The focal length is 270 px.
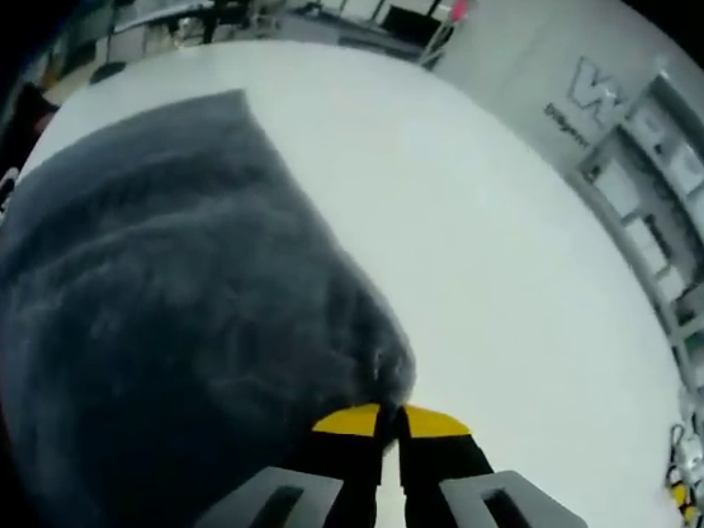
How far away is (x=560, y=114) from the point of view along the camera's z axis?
4.993 feet

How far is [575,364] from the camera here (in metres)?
0.184

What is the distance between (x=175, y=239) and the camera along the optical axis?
13.6cm

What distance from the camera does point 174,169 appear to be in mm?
167

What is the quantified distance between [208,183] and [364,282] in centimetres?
13.3

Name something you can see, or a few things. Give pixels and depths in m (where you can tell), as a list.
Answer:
- towel [164,348]: 0.102 m
- lettered wall [620,94]

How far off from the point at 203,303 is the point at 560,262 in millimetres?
392

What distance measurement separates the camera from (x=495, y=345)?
17.0 centimetres

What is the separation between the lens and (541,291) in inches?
8.97

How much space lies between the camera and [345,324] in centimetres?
13.9

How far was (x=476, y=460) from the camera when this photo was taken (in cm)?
5.7

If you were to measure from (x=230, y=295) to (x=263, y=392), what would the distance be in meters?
0.052

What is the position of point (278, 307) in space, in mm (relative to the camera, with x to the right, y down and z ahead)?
(-38, 22, 133)

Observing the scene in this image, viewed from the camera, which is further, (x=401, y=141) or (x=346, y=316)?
(x=401, y=141)

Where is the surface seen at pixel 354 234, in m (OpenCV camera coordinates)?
(0.002, -0.021, 0.191)

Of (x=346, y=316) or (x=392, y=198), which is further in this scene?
(x=392, y=198)

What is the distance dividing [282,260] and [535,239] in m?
0.312
